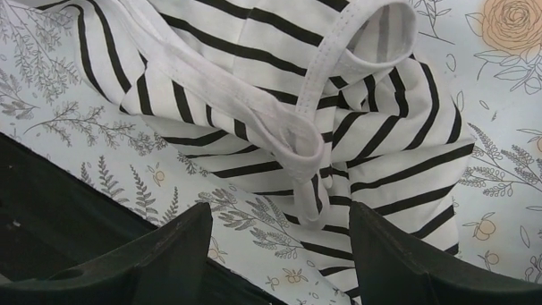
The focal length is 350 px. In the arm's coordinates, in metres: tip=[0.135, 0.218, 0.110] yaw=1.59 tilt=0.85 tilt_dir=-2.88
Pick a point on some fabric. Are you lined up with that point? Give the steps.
Fabric: pixel (266, 59)
Going straight down, the gripper lands at: (320, 185)
Offset right in the image ≈ -0.014 m
Offset up in the image ≈ 0.070 m
Image right, in the arm's axes = (cos(yaw), sin(yaw)) = (cos(1.59), sin(1.59)) = (-0.019, 1.000)
Image up, in the arm's axes = (-sin(yaw), cos(yaw)) = (-1.000, -0.019)
Move = offset right × image right + offset up × image up = -0.014 × (-0.019, 1.000) + 0.070 × (-1.000, -0.019) = (-0.070, -0.015) m
Target = tip + move = (0.135, 0.218) + (-0.070, -0.015) = (0.065, 0.203) m
Length of the move = √((-0.070)² + (-0.015)²) = 0.072 m
Lined up (within 0.02 m)? 0.072 ≥ 0.02, so no
